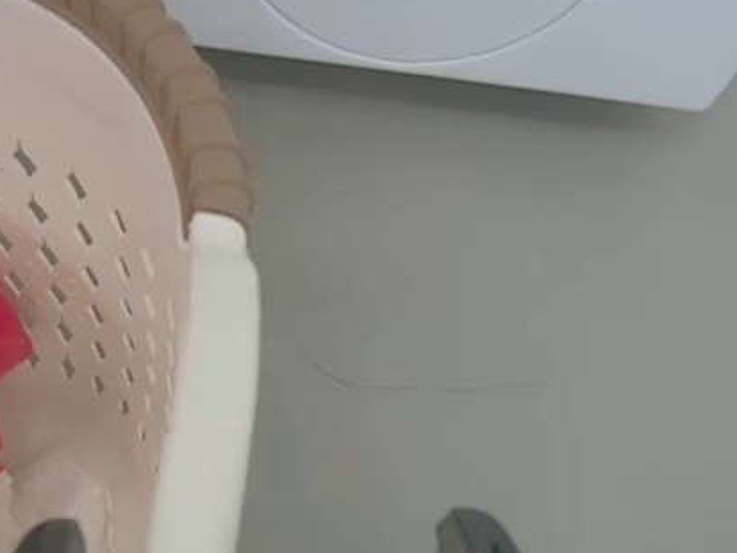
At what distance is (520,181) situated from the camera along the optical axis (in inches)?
14.43

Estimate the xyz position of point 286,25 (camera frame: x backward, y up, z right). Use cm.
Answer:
(-33.4, 8.7, -3.0)

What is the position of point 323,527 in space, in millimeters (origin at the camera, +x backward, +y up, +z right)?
(-278, -81, -14)

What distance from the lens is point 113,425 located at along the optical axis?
0.237 m

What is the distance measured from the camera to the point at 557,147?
0.377 m

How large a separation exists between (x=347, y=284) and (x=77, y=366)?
0.390ft

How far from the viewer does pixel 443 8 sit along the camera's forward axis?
32.7 centimetres

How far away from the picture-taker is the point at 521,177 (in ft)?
1.206

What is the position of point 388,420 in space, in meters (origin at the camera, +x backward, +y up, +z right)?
(-0.306, -0.050, 0.007)

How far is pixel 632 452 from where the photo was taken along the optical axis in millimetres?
312

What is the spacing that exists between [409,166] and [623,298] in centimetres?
9.6

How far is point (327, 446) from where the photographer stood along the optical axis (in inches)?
11.63

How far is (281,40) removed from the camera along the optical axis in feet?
1.114

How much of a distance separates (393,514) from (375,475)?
15mm

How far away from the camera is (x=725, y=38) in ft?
1.089

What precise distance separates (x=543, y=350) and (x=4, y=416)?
189 mm

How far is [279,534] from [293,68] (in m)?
0.196
